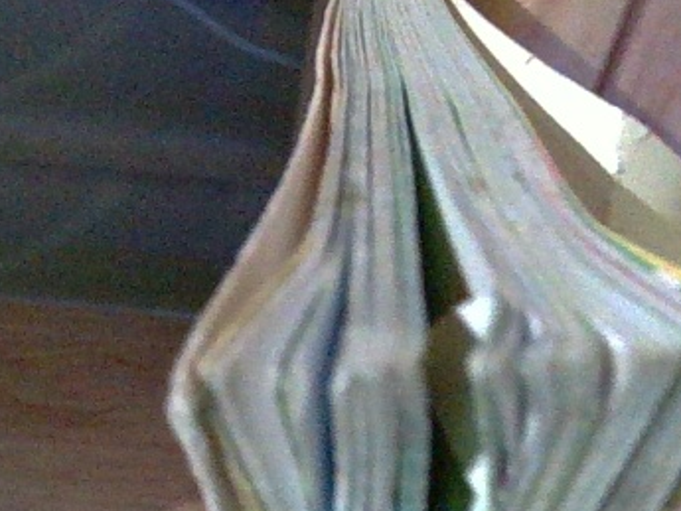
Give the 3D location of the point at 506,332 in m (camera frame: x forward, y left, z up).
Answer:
(0.055, -0.011, -0.005)

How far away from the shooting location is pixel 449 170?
0.229ft

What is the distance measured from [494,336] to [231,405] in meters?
0.019

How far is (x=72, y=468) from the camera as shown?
1.223ft

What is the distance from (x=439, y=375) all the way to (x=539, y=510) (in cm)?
1.2

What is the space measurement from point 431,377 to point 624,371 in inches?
0.53

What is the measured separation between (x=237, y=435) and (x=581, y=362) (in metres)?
0.024

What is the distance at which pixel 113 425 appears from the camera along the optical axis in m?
0.403

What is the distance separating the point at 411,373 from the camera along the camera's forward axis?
5.6 centimetres

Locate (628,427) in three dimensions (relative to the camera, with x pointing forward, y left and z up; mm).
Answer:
(57, -21, -12)

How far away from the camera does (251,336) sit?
5.6 cm

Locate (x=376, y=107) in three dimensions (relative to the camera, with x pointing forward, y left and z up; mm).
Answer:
(77, -3, 14)

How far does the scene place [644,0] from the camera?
0.125m

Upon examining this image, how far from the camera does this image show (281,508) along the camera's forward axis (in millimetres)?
56

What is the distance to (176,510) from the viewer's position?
364 millimetres

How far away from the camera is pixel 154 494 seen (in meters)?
0.370
